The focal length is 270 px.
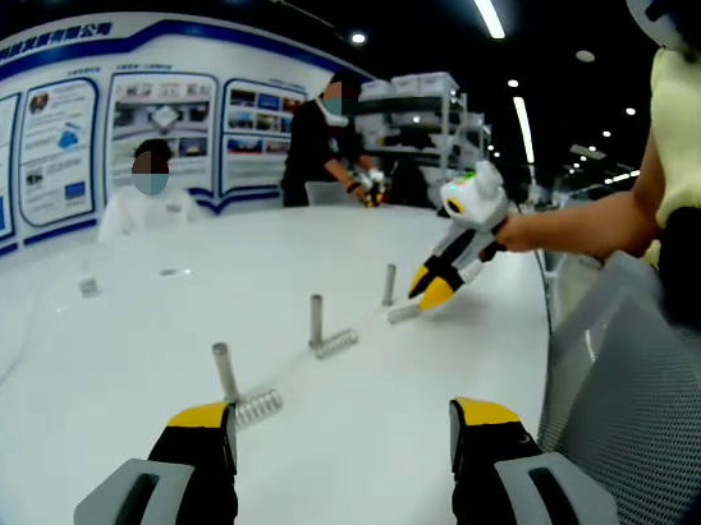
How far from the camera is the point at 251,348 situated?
0.264 m

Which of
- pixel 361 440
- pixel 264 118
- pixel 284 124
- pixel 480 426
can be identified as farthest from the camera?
pixel 284 124

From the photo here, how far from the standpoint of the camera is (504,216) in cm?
30.7

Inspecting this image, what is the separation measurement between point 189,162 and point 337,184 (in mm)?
1305

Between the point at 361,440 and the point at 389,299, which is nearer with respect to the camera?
the point at 361,440

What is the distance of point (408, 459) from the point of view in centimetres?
15.2

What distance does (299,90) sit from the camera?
242.4cm

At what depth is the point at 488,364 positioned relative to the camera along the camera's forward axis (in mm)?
257

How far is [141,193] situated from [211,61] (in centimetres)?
152.7

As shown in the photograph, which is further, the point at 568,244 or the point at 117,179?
the point at 117,179

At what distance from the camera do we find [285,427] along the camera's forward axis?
17.4 centimetres

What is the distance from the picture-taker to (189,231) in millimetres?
787

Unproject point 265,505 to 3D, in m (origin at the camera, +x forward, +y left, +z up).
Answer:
(0.108, 0.050, -0.146)

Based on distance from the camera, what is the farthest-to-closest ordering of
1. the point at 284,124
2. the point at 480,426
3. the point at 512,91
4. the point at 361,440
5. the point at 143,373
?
the point at 512,91 → the point at 284,124 → the point at 143,373 → the point at 361,440 → the point at 480,426

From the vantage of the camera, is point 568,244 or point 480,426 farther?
point 568,244

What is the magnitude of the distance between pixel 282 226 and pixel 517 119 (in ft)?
15.059

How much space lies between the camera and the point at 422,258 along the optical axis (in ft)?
2.068

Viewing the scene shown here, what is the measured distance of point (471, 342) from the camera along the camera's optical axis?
298mm

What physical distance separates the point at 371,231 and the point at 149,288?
2.213ft

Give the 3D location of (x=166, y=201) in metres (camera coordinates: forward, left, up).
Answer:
(1.131, 0.930, 0.329)

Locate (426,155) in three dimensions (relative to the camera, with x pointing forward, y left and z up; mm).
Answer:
(2337, -717, 1010)

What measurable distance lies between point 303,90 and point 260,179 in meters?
1.127

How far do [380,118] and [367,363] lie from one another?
3654 millimetres
